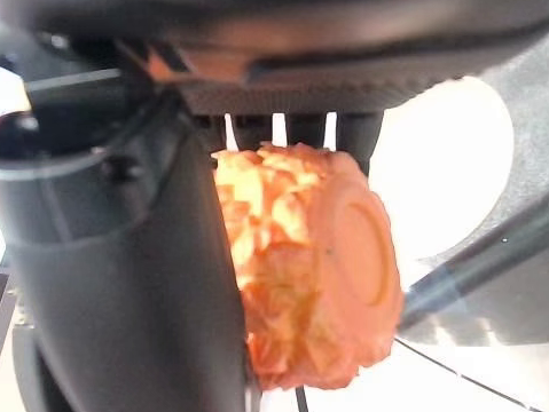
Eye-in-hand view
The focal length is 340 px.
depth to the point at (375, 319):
10.9cm
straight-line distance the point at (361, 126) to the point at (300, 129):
2.1cm
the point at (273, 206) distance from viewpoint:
9.3cm
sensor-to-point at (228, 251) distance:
6.8cm
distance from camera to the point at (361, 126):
11.9cm
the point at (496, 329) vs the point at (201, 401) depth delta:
21.2cm
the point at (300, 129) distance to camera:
12.0cm
